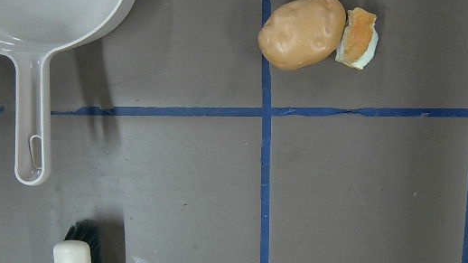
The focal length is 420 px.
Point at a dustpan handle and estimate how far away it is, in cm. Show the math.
Position in the image: (32, 67)
Endpoints: (30, 54), (32, 184)
Size in pixels = √((32 − 30)² + (184 − 54)²) = 130 px
Real size ≈ 12.7 cm
Depth = focal length × real size ÷ size in pixels = 420 × 12.7 ÷ 130 = 41.0 cm
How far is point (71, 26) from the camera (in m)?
0.47
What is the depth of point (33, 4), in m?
0.47
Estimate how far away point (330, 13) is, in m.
0.42
